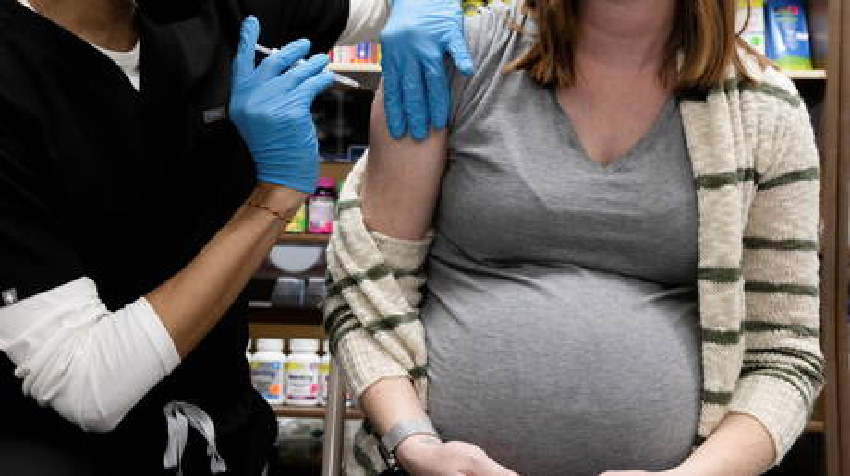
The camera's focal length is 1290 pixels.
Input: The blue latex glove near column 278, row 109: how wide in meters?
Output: 0.11
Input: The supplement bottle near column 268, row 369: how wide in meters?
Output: 0.06
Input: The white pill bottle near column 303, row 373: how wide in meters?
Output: 0.06
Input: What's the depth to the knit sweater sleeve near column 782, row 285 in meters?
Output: 1.33
